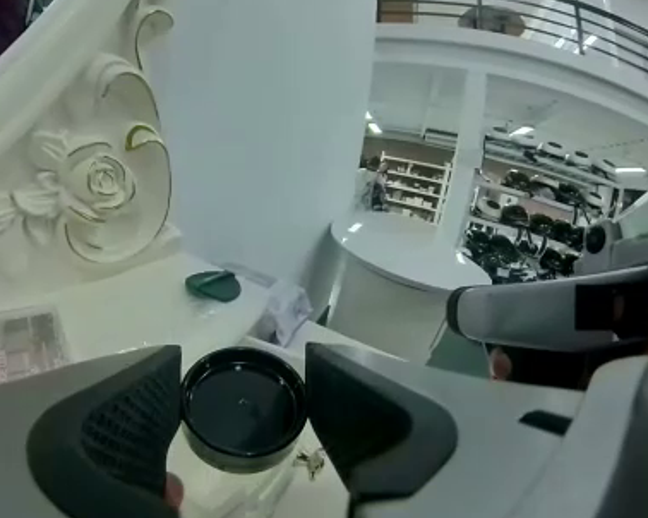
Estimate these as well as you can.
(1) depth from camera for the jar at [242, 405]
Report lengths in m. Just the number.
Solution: 0.090
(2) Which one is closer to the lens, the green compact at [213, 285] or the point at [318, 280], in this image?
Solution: green compact at [213, 285]
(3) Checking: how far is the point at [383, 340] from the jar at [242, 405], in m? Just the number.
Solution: 0.908
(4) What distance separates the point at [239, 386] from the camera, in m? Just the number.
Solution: 0.095
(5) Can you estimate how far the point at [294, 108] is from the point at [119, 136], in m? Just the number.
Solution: 0.442
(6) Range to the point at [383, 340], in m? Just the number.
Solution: 0.937
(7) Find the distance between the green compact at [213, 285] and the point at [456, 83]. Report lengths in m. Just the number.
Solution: 3.987
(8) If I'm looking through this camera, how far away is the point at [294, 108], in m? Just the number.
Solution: 0.520
